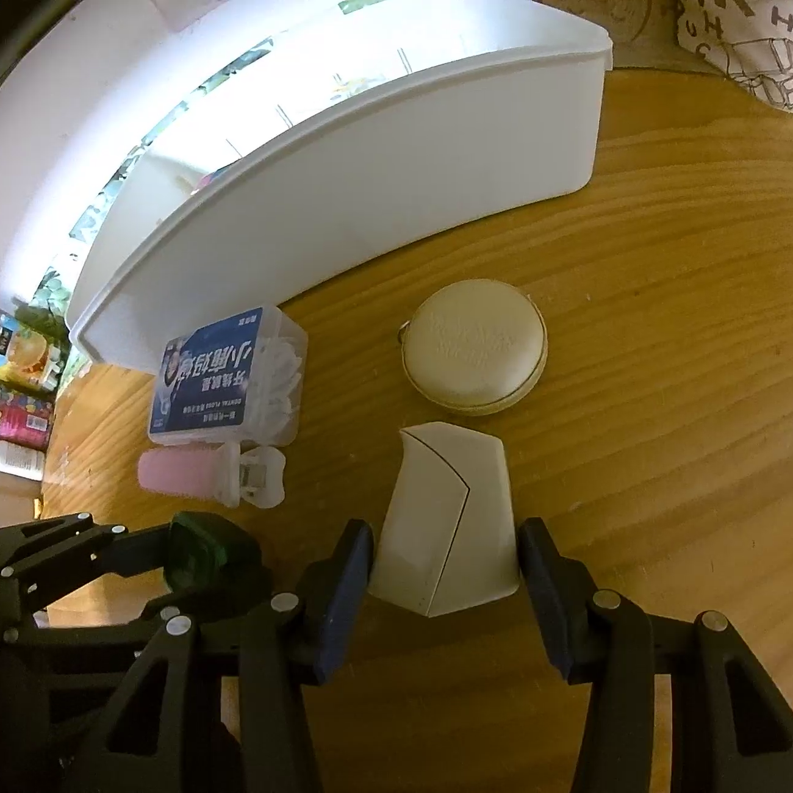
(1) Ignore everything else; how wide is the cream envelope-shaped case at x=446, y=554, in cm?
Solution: Approx. 3.8 cm.
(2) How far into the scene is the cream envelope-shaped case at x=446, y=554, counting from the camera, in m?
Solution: Approx. 0.104 m.
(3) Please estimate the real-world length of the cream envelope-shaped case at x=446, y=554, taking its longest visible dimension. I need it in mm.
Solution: Approx. 56 mm.
